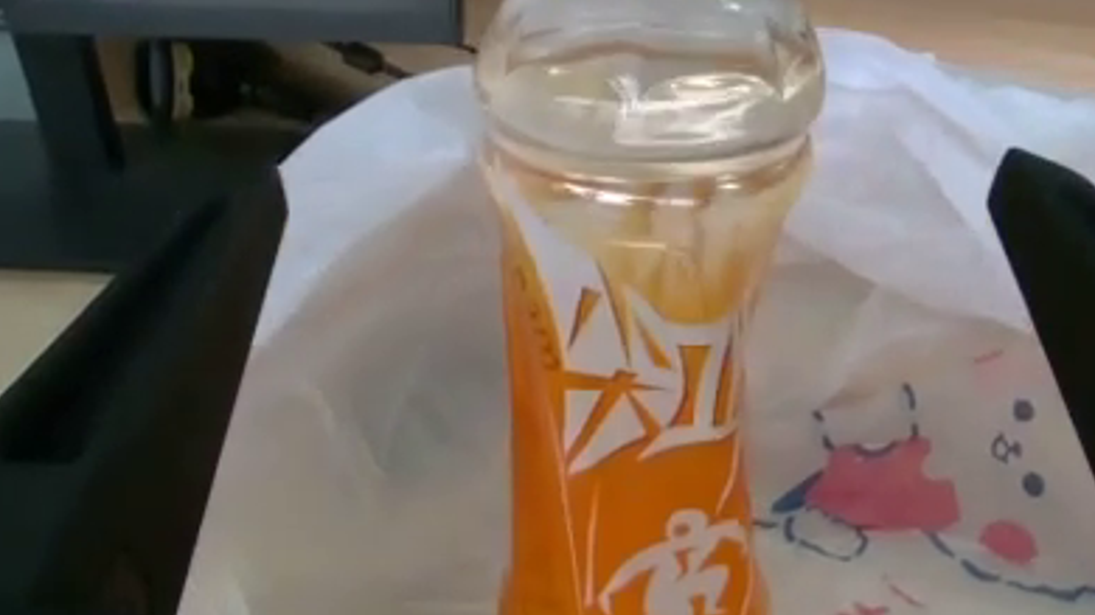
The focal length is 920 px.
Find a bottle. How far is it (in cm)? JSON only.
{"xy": [647, 65], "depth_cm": 14.3}
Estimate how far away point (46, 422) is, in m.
0.078
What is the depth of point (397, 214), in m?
0.167
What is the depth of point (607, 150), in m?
0.146
